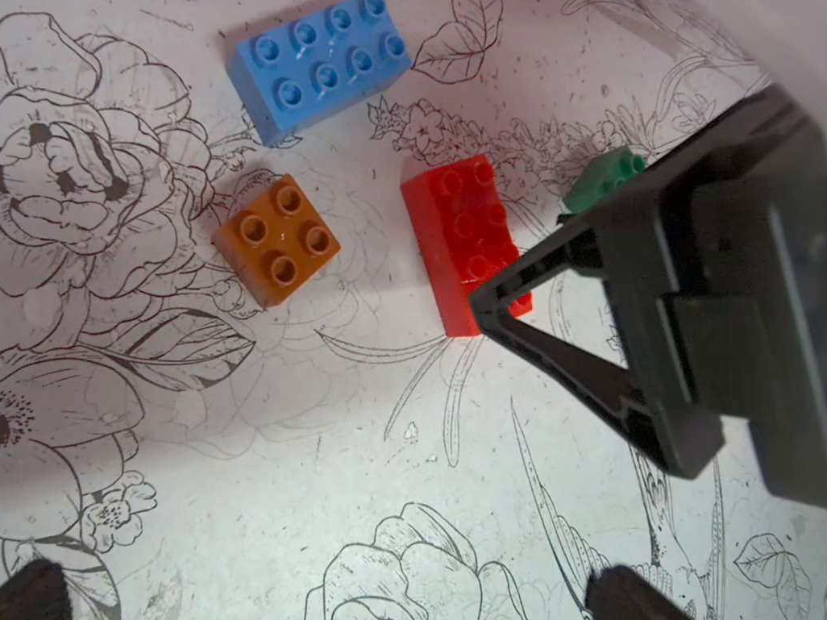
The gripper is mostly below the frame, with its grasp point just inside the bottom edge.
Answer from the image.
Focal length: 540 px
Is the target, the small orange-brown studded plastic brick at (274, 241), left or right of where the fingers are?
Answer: left
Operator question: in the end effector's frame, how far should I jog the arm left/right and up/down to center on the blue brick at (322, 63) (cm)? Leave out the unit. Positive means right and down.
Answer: (-0.4, -6.7)
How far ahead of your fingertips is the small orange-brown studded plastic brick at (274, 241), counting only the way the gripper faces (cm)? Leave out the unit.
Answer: 11.1
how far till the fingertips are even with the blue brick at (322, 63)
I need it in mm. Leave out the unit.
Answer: 151
